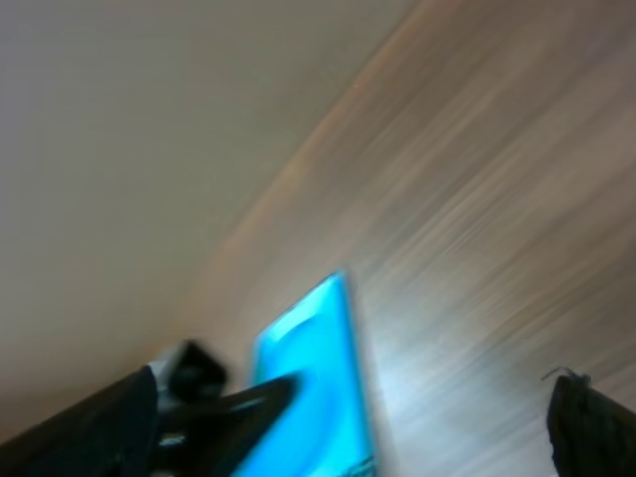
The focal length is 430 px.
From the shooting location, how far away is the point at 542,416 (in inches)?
15.54

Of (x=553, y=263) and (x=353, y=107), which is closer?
(x=553, y=263)

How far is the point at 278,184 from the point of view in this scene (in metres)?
0.68

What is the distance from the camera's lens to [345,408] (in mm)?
176

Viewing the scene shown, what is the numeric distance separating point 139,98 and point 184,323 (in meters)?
0.46

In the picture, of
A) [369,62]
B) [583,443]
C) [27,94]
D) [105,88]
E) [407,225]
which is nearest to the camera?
[583,443]

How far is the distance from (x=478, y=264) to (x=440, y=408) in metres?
0.17

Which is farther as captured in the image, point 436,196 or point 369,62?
point 369,62

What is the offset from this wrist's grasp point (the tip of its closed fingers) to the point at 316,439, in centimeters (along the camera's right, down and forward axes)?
(-0.8, 4.4, 7.5)

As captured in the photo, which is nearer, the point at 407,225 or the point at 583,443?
the point at 583,443

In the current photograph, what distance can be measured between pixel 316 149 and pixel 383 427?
38.9 cm

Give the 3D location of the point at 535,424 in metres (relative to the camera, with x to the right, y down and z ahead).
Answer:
(0.211, 0.181, 0.398)

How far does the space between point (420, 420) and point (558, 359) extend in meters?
0.17

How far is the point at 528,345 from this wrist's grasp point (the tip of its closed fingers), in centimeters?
38.1

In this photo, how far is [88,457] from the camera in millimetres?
75

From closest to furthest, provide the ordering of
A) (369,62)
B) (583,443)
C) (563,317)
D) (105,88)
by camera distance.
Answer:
1. (583,443)
2. (563,317)
3. (105,88)
4. (369,62)

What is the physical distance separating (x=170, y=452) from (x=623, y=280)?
14.98 inches

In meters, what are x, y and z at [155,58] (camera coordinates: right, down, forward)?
(-0.166, -0.186, 0.457)

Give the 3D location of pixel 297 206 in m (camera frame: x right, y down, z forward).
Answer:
(-0.029, -0.049, 0.651)

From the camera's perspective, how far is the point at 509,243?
1.419 ft

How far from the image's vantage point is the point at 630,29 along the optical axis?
376mm

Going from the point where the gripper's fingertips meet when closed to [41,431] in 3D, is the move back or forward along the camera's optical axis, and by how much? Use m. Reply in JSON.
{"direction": "back", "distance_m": 0.025}

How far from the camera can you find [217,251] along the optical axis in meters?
0.76

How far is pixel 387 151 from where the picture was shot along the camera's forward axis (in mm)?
550

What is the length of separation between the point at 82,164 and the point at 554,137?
0.52m

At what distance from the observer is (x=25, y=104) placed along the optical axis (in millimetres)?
434

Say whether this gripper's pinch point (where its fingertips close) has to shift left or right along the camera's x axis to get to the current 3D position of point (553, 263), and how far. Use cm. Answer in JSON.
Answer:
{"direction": "right", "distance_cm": 22.2}
